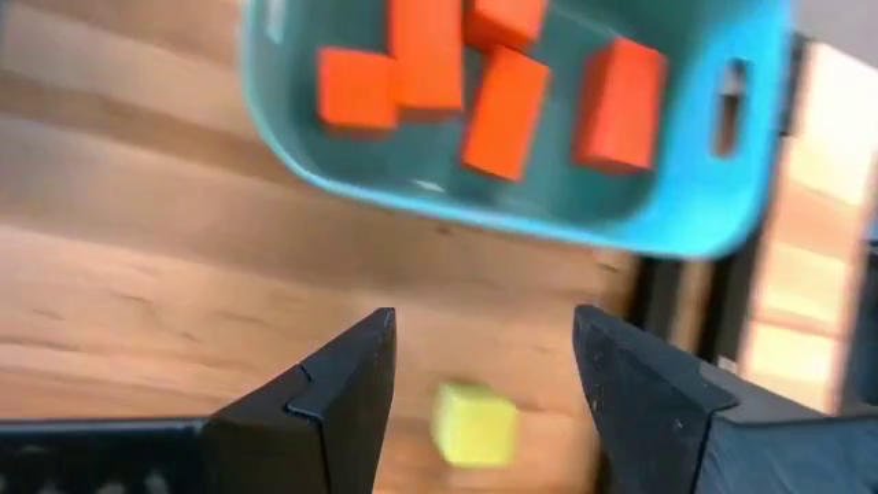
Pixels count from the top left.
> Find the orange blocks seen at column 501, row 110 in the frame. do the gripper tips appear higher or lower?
Lower.
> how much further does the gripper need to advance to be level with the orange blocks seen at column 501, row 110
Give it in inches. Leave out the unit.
5.1
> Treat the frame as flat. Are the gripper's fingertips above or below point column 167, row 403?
Above.
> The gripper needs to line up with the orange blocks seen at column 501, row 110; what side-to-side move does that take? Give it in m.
right by 0.015
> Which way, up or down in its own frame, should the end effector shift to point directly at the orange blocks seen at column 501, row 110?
up
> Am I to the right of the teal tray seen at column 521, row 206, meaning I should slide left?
No.
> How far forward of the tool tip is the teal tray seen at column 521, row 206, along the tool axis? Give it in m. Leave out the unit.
0.144
